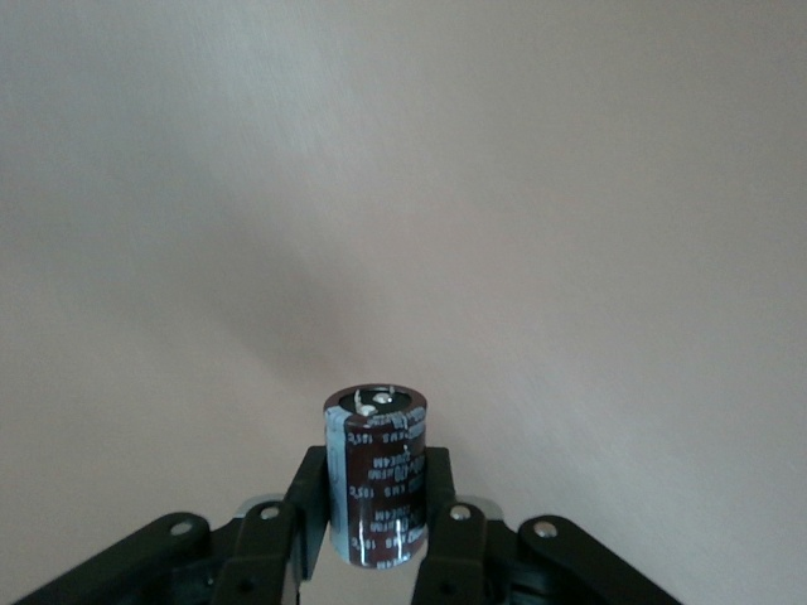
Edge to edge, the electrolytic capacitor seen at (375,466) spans 2.7 cm.
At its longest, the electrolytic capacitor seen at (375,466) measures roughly 5.2 cm.
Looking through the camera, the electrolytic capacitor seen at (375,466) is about 13.1 cm away.
